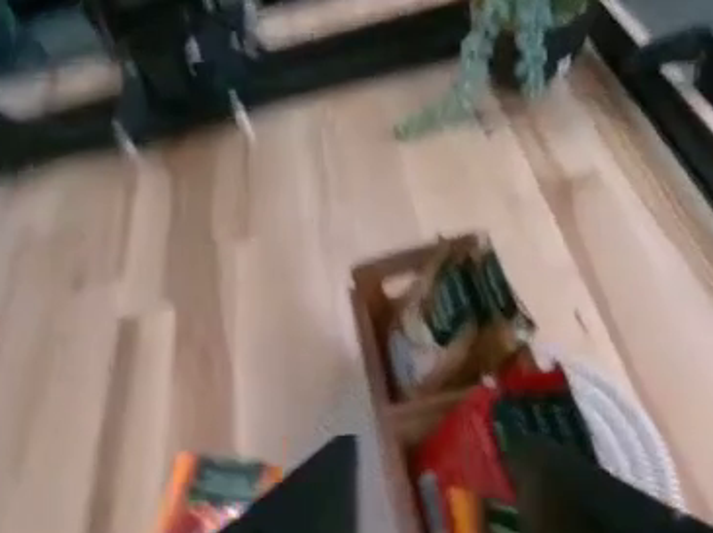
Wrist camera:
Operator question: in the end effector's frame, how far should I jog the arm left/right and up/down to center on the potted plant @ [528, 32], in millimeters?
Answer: Go 90 millimeters right and 111 millimeters up.
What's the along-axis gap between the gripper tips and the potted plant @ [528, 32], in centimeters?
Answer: It's 40.5 centimeters.
